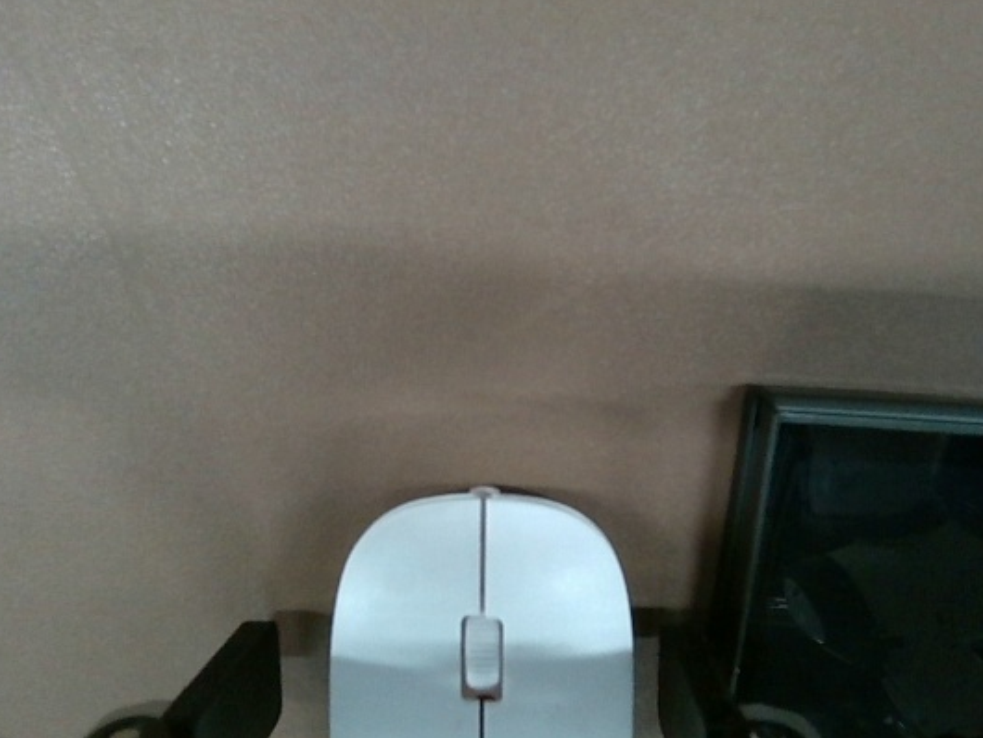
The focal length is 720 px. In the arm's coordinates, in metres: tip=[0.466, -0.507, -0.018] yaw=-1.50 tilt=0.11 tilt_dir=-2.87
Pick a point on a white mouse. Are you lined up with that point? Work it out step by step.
White mouse: at (481, 670)
Going straight down, the gripper lands at: (468, 672)
Error right in the picture ≈ 0.004 m
Error up in the picture ≈ 0.022 m
Picture right, in the arm's axes = (cos(yaw), sin(yaw)) = (cos(-1.50), sin(-1.50)) = (0.071, -0.997)
Picture up, in the arm's axes = (-sin(yaw), cos(yaw)) = (0.997, 0.071)
Move = error right * picture right + error up * picture up = 0.004 * (0.071, -0.997) + 0.022 * (0.997, 0.071) = (0.022, -0.002) m
New position = tip + move = (0.466, -0.507) + (0.022, -0.002) = (0.488, -0.509) m
Distance to move = sqrt(0.022^2 + (-0.002)^2) = 0.022 m
Lined up (within 0.02 m)? 0.022 >= 0.02, so no
